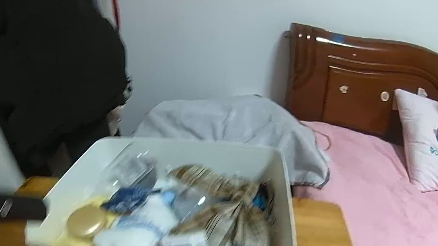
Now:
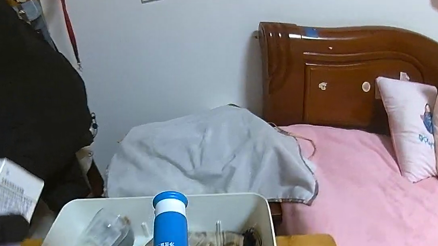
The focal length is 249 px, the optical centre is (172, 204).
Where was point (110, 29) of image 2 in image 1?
[151, 11]
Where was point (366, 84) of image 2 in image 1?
[384, 94]
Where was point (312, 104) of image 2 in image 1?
[331, 106]
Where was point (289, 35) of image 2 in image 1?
[317, 39]
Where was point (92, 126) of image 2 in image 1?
[126, 89]
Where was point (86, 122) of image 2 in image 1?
[122, 84]
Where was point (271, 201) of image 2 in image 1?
hidden
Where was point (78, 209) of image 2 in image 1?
[105, 147]
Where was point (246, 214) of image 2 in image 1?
[264, 166]
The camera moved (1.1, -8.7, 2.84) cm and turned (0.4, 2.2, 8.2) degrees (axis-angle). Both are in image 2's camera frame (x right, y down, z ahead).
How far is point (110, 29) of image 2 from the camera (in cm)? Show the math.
Match in image 1: (151, 11)
Lens distortion: too large to triangulate
Depth by eye ≈ 73.1 cm
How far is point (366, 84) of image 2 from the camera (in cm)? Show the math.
Match in image 1: (384, 94)
Lens distortion: too large to triangulate
Depth by eye ≈ 61.6 cm
